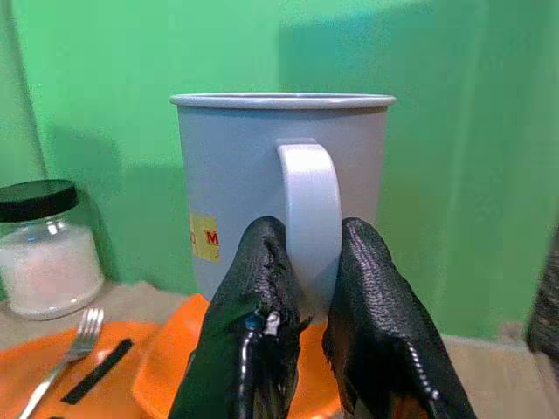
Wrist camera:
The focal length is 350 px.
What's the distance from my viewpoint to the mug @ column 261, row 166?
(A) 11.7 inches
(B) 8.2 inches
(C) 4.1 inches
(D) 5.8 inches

C

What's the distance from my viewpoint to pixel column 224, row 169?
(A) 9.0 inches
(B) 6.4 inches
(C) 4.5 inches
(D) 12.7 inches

C

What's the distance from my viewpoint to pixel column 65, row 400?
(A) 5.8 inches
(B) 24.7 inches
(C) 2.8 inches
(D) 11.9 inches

D

